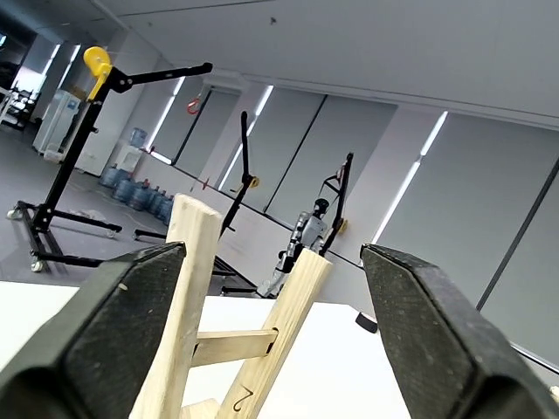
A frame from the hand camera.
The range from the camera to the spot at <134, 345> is 6.8 centimetres.
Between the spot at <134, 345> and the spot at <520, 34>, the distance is 240.4 centimetres.
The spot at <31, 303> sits 35.3 centimetres from the camera.
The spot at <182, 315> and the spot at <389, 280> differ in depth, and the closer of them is the spot at <389, 280>.
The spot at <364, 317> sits 105.6 centimetres from the camera.
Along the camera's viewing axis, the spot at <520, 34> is 154.7 centimetres out.
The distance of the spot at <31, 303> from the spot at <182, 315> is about 36.9 centimetres.
